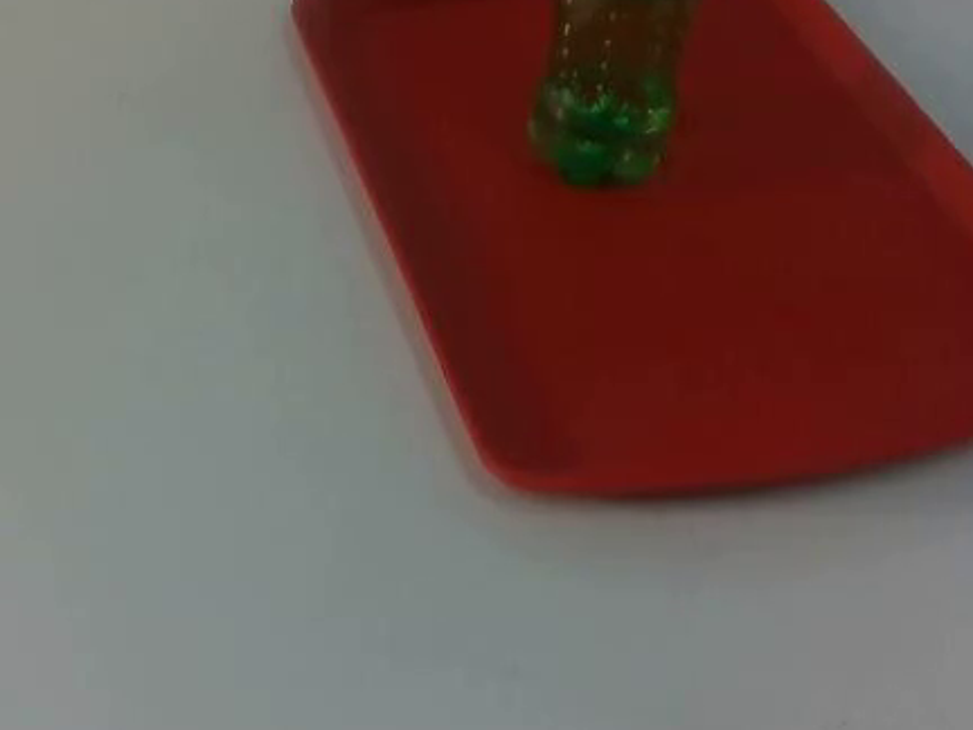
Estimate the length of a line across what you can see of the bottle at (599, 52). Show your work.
Real span ~ 5.0 cm
Edge pixels: (554, 47), (676, 62)
Span in the image = sqrt((676 - 554)**2 + (62 - 47)**2) = 123 px
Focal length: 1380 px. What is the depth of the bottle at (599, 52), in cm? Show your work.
Distance = focal length * real span / span in the image = 1380 * 5.0 / 123 = 56.1 cm
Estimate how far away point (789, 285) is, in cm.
57.4
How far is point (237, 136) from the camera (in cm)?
64.3
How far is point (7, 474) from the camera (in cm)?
51.2
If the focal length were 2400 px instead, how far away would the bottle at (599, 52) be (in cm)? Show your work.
Distance = focal length * real span / span in the image = 2400 * 5.0 / 123 = 97.6 cm
